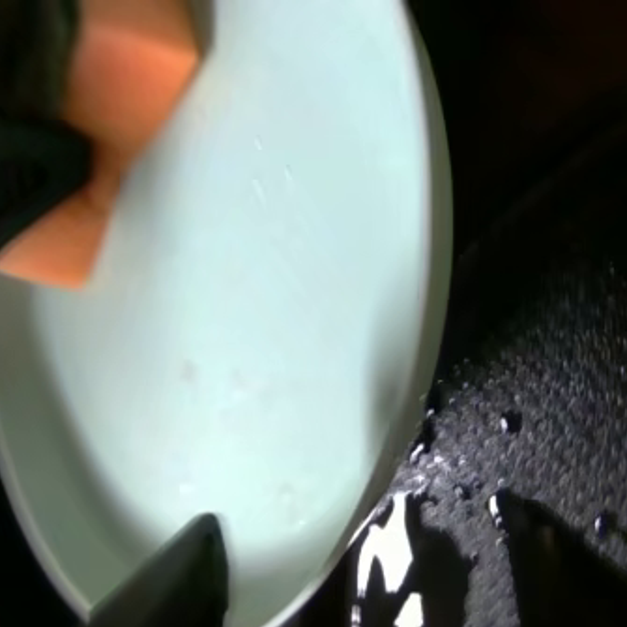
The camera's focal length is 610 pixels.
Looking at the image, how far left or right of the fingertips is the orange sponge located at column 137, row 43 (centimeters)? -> Left: 5.5 cm.
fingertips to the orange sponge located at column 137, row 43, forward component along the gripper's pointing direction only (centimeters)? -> About 9.6 cm.
